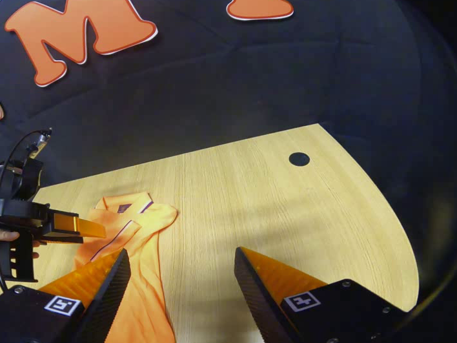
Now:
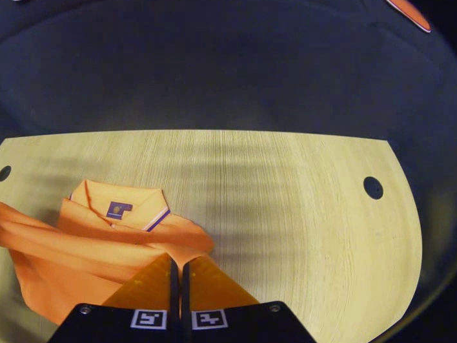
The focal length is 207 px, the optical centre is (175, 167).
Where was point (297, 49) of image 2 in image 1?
[197, 91]
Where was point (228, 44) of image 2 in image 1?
[159, 102]
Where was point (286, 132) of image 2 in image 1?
[226, 143]
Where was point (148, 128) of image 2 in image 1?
[138, 162]
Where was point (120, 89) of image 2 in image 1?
[114, 140]
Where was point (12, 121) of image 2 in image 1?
[44, 174]
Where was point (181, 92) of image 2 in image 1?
[147, 136]
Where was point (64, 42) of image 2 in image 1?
[76, 117]
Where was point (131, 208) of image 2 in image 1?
[130, 205]
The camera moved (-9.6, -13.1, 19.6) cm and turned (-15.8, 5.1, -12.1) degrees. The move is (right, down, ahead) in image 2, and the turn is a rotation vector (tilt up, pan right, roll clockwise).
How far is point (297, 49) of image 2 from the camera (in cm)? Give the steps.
Match in image 1: (197, 91)
Lens distortion: too large to triangulate
Estimated depth: about 19.9 cm
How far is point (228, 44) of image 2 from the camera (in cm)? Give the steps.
Match in image 1: (159, 102)
Lens distortion: too large to triangulate
Estimated depth: about 22.1 cm
